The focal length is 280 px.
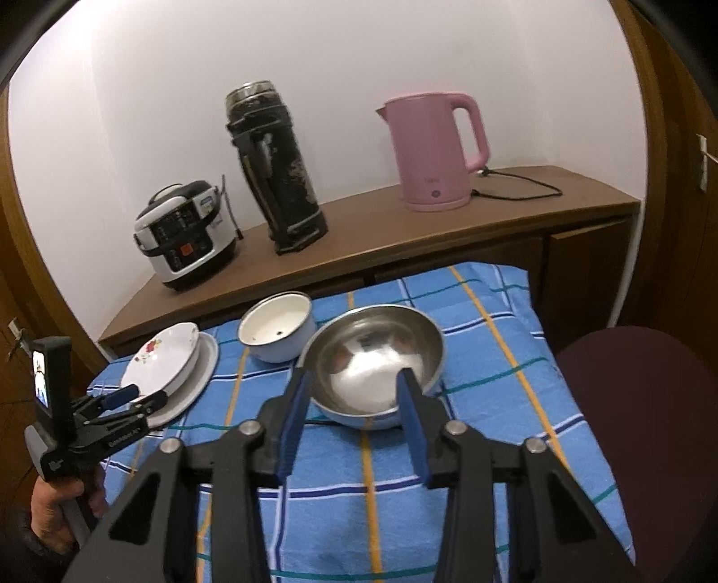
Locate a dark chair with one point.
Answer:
(637, 426)

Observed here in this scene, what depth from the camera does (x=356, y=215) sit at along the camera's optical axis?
0.567 meters

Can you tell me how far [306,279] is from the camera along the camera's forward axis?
0.431 meters

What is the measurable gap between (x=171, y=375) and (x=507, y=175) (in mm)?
871

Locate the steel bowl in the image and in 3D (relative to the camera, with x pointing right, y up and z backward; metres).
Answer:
[377,354], at (0.027, -0.049, -0.270)

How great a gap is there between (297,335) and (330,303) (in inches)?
4.39

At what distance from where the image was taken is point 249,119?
347 millimetres

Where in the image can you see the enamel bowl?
(276, 332)

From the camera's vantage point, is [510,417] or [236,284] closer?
[510,417]

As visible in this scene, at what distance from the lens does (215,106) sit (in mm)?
550

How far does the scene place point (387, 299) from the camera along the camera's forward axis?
0.376 m

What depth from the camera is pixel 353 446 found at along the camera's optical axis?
0.220m

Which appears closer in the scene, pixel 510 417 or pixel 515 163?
pixel 510 417

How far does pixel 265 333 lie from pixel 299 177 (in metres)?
0.277

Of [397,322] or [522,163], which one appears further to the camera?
[522,163]

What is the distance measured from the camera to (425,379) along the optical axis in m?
0.224

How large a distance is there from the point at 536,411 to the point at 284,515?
0.769 ft

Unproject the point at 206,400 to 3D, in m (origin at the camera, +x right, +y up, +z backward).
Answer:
(-0.186, -0.123, -0.305)

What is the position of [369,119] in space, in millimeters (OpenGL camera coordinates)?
(50, 499, -614)

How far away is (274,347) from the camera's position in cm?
29.9
